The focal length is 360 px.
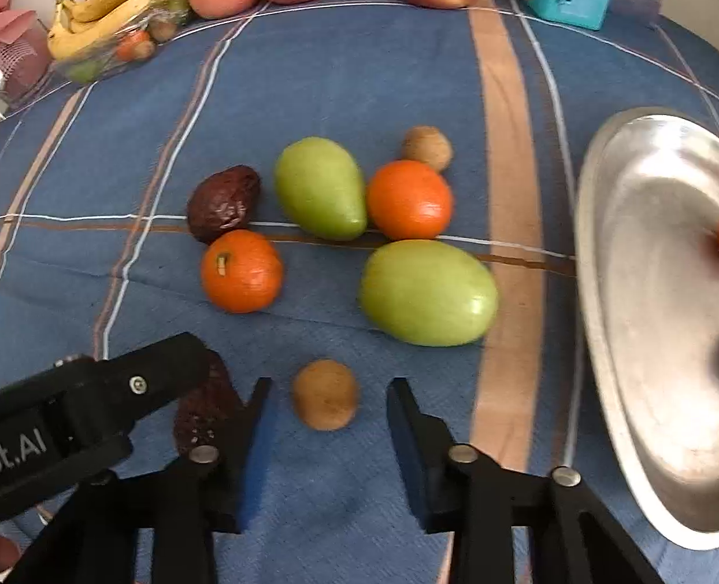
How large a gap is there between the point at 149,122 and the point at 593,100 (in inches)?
12.36

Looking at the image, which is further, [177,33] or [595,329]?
[177,33]

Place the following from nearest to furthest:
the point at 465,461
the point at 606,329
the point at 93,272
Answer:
the point at 465,461, the point at 606,329, the point at 93,272

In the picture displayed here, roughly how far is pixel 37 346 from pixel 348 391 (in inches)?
8.78

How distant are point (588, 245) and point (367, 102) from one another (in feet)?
0.460

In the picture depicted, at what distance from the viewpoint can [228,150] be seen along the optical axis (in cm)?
18.9

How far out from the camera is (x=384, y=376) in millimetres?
140

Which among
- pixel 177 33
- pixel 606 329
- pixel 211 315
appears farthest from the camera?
pixel 177 33

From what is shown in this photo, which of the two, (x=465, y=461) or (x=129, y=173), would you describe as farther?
(x=129, y=173)

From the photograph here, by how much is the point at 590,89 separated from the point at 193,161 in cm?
26.2

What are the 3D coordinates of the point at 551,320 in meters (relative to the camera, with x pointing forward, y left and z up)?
(0.138, -0.084, -0.012)

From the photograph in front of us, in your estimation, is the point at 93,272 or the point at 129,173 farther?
the point at 129,173

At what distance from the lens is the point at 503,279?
0.146m

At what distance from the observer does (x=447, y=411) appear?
0.436ft

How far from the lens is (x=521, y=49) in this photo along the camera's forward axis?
0.604 ft

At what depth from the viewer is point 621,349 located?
127mm

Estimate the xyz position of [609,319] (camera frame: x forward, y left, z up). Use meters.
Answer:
(0.130, -0.113, -0.012)

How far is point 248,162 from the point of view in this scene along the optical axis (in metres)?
0.184

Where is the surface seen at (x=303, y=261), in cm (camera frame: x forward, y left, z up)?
(16.0, 2.6, 1.4)

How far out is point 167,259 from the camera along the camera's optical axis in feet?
0.564

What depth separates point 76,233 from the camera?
193mm

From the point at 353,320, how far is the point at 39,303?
0.756 feet

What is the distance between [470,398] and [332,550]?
0.086 metres
